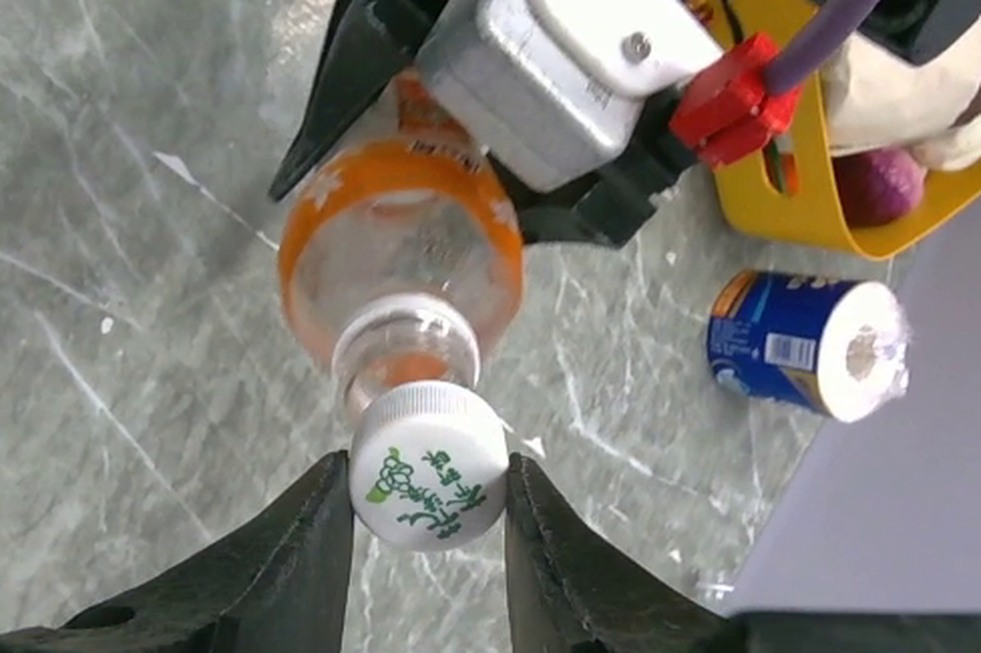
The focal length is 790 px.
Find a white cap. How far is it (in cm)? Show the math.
Position in the image: (429, 447)
Edge pixels: (429, 382), (429, 549)
Apparent size = 549 - 382 = 167 px
Physical size ≈ 3.1 cm
Depth = focal length * physical size / apparent size = 790 * 3.1 / 167 = 14.7 cm
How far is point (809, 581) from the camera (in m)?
0.691
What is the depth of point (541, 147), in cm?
16.3
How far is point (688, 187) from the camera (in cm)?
59.2
